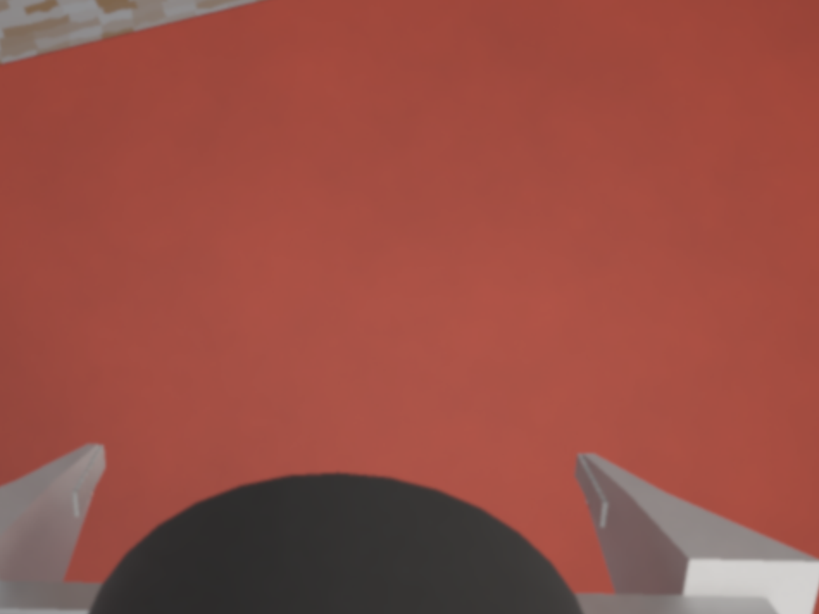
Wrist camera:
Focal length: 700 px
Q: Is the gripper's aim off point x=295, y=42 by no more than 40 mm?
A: No
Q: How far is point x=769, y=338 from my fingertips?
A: Roughly 226 mm
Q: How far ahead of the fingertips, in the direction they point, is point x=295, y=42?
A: Roughly 168 mm
